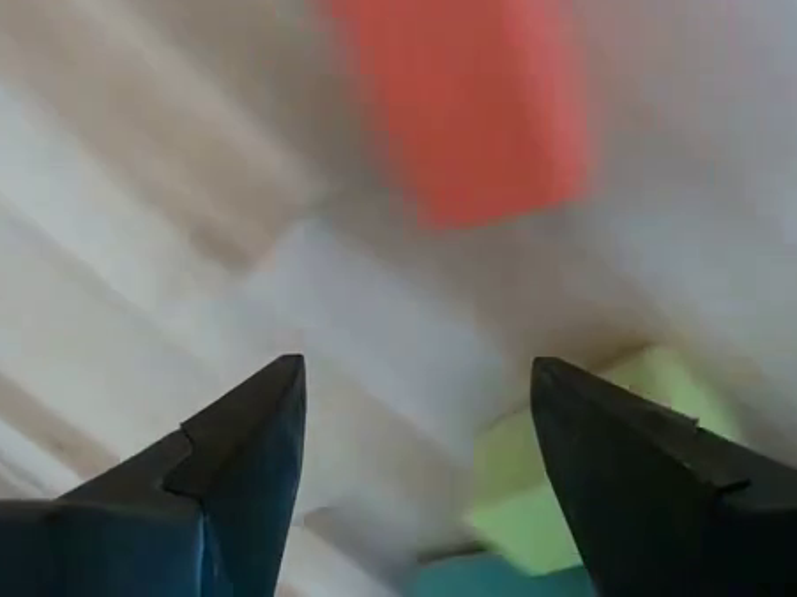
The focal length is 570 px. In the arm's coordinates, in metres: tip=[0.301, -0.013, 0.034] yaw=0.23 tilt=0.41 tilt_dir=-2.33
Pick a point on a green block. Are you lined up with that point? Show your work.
Green block: pixel (516, 484)
Going straight down, the gripper lands at: (466, 272)
Offset right in the picture ~ 0.022 m
Offset up in the picture ~ -0.039 m
Picture right, in the arm's axes = (cos(yaw), sin(yaw)) = (cos(0.23), sin(0.23)) = (0.974, 0.228)
Picture up, in the arm's axes = (-sin(yaw), cos(yaw)) = (-0.228, 0.974)
Move = offset right * picture right + offset up * picture up = 0.022 * (0.974, 0.228) + (-0.039) * (-0.228, 0.974) = (0.030, -0.033) m
Target = tip + move = (0.301, -0.013) + (0.030, -0.033) = (0.331, -0.046) m
Length of the move = sqrt(0.030**2 + (-0.033)**2) = 0.045 m
Lined up (within 0.02 m)? 0.045 >= 0.02, so no
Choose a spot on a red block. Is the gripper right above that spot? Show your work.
Red block: pixel (458, 83)
Going straight down, the gripper lands at: (466, 272)
Offset right in the picture ~ 0.000 m
Offset up in the picture ~ 0.053 m
Picture right, in the arm's axes = (cos(yaw), sin(yaw)) = (cos(0.23), sin(0.23)) = (0.974, 0.228)
Picture up, in the arm's axes = (-sin(yaw), cos(yaw)) = (-0.228, 0.974)
Move = offset right * picture right + offset up * picture up = 0.000 * (0.974, 0.228) + 0.053 * (-0.228, 0.974) = (-0.012, 0.052) m
Target = tip + move = (0.301, -0.013) + (-0.012, 0.052) = (0.289, 0.039) m
Length of the move = sqrt((-0.012)**2 + 0.052**2) = 0.053 m
Lined up (within 0.02 m)? 0.053 >= 0.02, so no
